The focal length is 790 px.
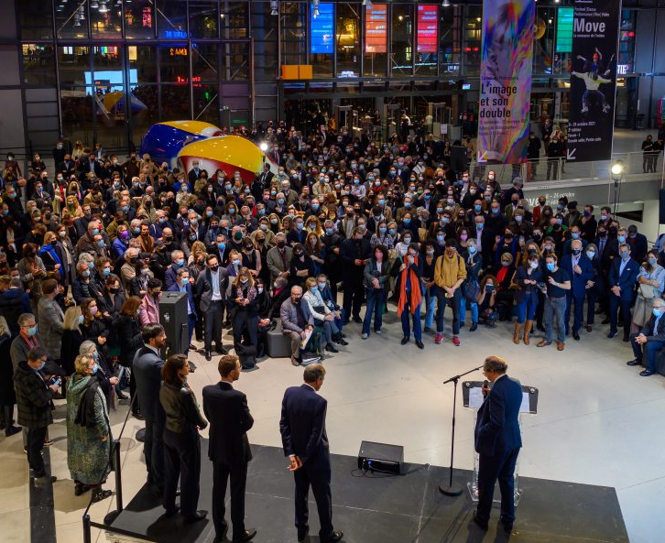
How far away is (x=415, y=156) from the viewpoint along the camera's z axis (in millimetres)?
23138

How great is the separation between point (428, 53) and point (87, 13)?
1370 cm

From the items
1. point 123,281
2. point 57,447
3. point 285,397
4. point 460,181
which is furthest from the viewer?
point 460,181

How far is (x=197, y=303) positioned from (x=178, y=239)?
264cm

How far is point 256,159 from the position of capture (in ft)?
65.8

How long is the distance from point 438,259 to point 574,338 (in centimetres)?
248

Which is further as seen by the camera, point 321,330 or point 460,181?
point 460,181

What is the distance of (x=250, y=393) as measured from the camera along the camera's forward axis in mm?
10113

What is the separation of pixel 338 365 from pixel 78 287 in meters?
3.71

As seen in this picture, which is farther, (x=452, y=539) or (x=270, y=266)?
(x=270, y=266)

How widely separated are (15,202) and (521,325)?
948 cm

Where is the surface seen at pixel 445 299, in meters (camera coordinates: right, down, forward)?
(1.73, 0.44, 12.15)

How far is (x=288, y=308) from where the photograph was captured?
1111 centimetres

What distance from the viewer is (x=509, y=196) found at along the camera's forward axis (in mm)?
16665

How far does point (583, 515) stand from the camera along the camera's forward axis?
271 inches

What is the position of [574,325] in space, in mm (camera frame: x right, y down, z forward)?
(3724, 835, 12260)

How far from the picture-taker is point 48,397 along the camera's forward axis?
7.52 m

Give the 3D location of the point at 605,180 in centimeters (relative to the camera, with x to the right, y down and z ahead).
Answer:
(758, -252, 2230)

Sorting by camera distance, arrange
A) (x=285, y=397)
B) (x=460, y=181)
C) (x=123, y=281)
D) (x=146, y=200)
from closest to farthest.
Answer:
(x=285, y=397)
(x=123, y=281)
(x=146, y=200)
(x=460, y=181)

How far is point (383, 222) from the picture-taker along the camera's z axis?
13.4 m

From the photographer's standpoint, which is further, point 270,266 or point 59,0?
point 59,0

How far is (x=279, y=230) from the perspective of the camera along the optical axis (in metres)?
13.9

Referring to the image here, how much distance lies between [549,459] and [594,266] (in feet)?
15.7
